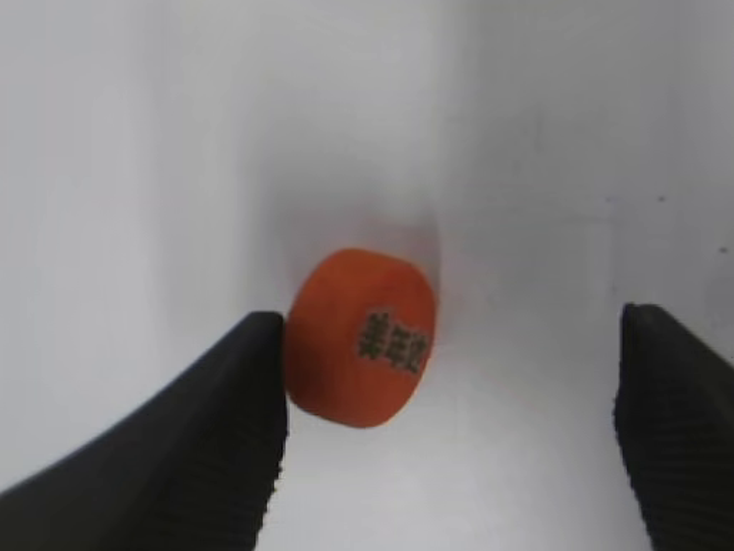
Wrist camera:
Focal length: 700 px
Prompt: What's the distance between the gripper's fingertips and the cap at (360,337)?
Response: approximately 1.9 cm

